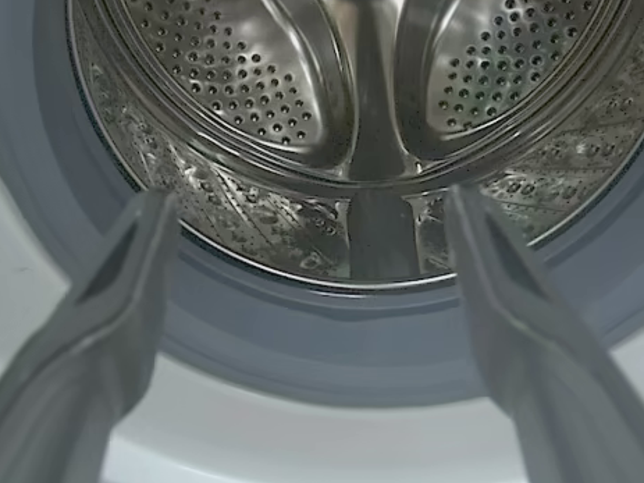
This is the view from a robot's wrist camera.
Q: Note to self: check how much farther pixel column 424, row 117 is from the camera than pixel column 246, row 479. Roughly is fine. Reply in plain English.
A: The gap is 276 millimetres.
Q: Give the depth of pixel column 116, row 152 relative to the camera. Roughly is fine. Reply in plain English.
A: It's about 392 millimetres away.
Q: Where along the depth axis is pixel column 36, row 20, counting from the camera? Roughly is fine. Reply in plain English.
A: The camera is 270 millimetres from pixel column 36, row 20.
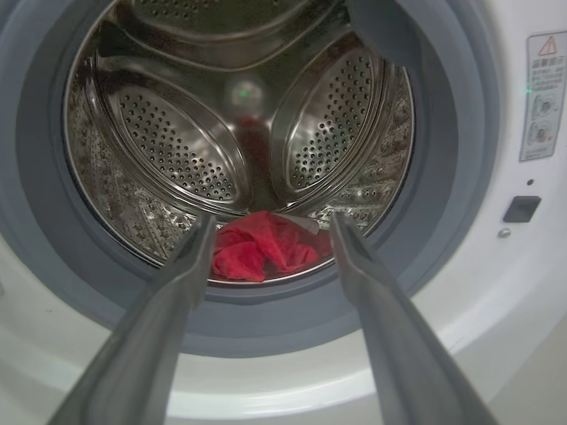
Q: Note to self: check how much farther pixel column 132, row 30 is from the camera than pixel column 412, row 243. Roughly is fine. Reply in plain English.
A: The gap is 209 millimetres.
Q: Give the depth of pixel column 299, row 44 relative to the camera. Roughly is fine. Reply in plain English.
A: It's about 484 millimetres away.
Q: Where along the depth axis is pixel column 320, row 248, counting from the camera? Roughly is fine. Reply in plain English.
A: The camera is 428 millimetres from pixel column 320, row 248.
